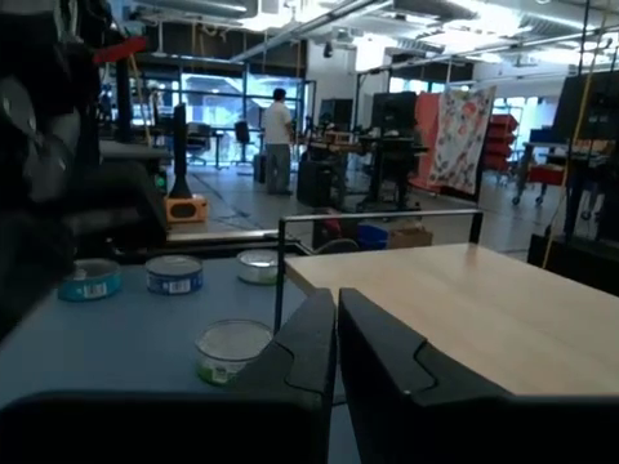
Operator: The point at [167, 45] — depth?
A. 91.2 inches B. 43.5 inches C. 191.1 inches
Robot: C
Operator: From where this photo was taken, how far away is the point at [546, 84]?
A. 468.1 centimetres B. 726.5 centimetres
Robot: A
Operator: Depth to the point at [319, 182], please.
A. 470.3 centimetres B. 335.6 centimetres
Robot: A
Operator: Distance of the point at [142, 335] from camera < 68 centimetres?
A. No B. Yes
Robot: B
